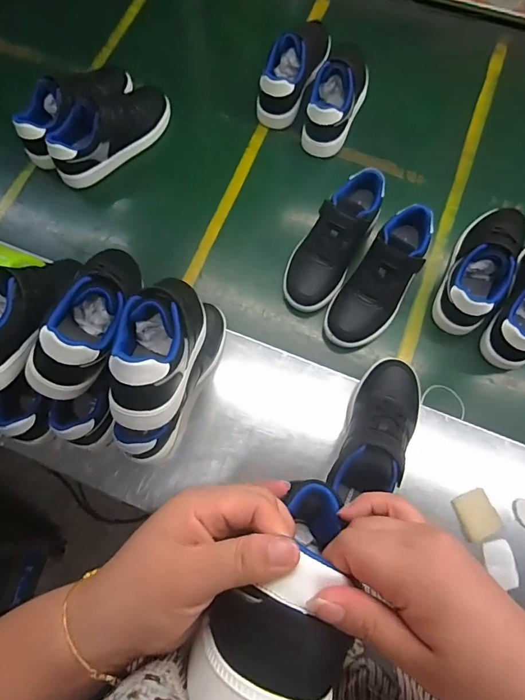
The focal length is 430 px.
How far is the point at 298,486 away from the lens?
0.897ft

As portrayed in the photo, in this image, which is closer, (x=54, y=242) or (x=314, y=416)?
(x=314, y=416)

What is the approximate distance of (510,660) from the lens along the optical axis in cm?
18.4

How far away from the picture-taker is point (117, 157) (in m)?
0.708

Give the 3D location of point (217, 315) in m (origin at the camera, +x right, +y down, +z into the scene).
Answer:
(-0.062, -0.047, 0.598)

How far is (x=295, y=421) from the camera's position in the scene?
60.4cm

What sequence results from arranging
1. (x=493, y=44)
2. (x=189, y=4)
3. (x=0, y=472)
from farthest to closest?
(x=0, y=472) → (x=189, y=4) → (x=493, y=44)

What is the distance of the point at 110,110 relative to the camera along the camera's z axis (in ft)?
2.216

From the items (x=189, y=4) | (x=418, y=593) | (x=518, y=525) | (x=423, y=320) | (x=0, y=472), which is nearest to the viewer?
(x=418, y=593)

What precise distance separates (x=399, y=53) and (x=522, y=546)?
2.788 feet

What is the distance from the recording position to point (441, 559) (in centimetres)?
19.7

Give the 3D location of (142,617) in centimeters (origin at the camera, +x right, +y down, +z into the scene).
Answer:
(-5.4, 12.0, 19.3)

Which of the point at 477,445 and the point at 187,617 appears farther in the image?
the point at 477,445

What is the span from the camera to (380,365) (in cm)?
56.1

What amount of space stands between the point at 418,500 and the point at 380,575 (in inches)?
15.70

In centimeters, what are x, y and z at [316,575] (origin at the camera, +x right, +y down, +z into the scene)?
(2.5, 10.6, 20.3)

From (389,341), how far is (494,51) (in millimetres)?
613

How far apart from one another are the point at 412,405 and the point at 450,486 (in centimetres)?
11.5

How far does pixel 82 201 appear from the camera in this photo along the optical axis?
0.724 meters

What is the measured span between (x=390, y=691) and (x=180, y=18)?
1281 millimetres

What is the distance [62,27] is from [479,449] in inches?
46.53

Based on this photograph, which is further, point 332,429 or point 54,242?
point 54,242

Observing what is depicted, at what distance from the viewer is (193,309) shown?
0.531 metres
